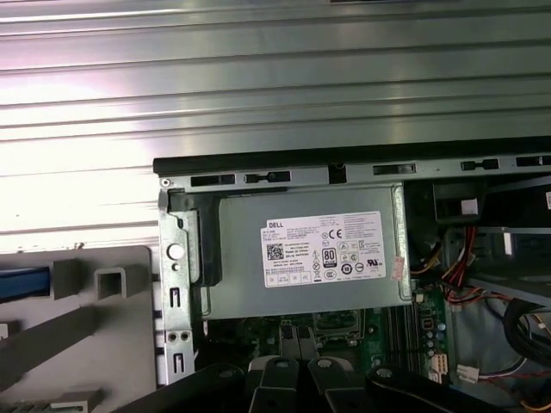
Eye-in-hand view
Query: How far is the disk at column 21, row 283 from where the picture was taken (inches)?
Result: About 11 inches
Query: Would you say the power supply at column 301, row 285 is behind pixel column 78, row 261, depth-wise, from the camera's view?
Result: No
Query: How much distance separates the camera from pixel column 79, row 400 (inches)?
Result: About 13 inches
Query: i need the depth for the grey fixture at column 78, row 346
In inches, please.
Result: About 14 inches
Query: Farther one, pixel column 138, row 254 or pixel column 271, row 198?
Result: Pixel column 138, row 254
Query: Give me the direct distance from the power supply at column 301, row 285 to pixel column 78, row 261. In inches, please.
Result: About 11 inches
